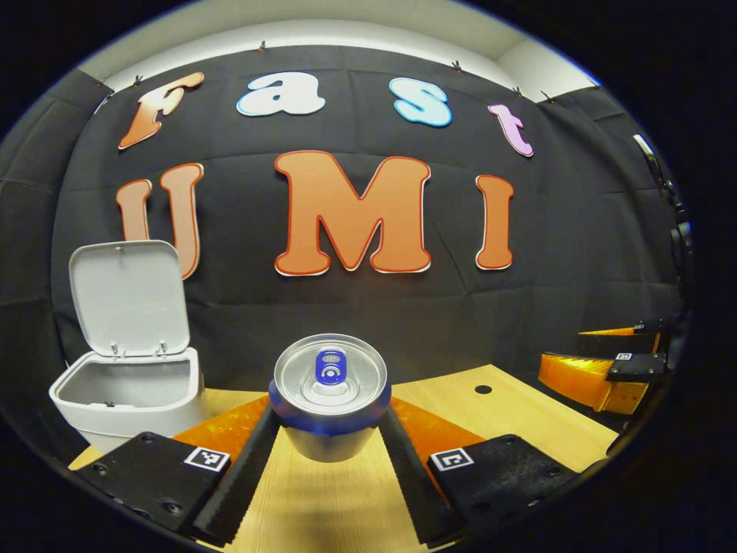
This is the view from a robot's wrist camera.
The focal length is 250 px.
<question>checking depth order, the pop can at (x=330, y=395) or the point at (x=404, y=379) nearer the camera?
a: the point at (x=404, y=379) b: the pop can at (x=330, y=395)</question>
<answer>b</answer>
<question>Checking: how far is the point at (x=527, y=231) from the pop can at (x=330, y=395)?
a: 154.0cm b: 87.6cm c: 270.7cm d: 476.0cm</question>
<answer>b</answer>
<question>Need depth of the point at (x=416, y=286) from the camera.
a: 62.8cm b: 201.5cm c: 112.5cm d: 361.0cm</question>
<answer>a</answer>
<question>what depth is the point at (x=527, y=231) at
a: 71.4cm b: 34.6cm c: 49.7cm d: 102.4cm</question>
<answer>a</answer>
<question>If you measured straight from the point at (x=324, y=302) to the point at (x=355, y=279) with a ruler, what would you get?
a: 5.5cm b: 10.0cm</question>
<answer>b</answer>
